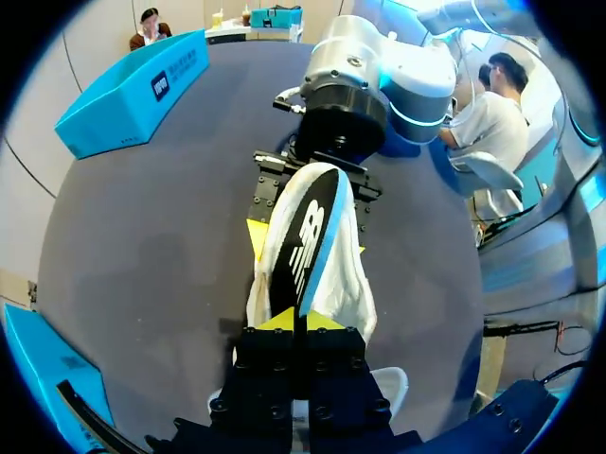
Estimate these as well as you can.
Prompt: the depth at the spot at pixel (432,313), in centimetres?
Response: 22.4

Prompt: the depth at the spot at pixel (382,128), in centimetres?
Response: 12.3

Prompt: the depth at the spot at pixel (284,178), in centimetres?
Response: 19.0

